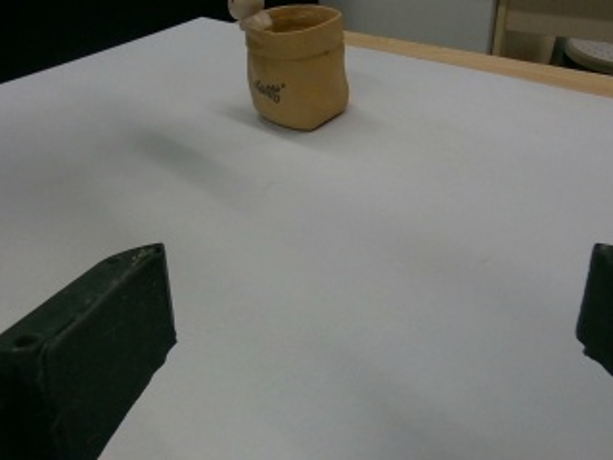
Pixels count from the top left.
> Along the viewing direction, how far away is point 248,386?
17.4 cm.
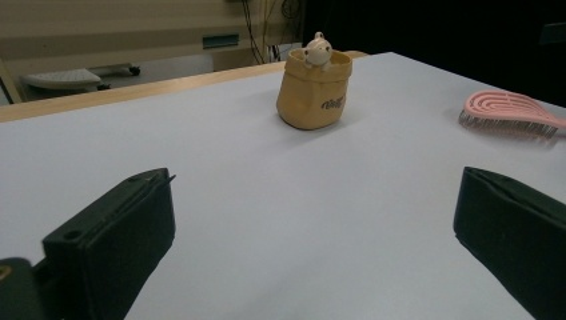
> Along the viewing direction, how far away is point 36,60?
110.3 cm.
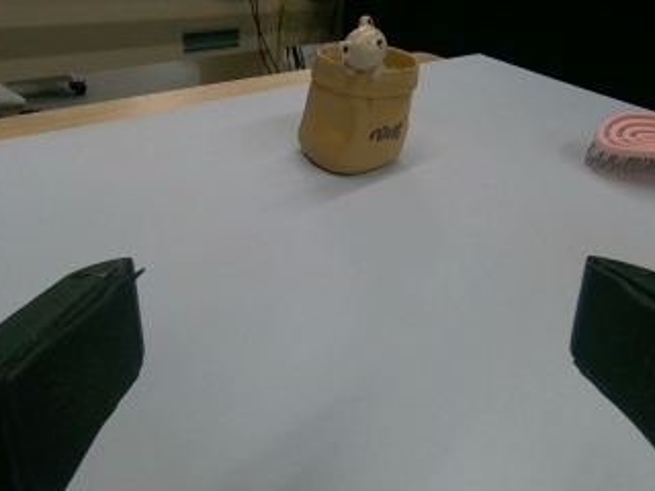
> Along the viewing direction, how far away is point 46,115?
40.3 cm.
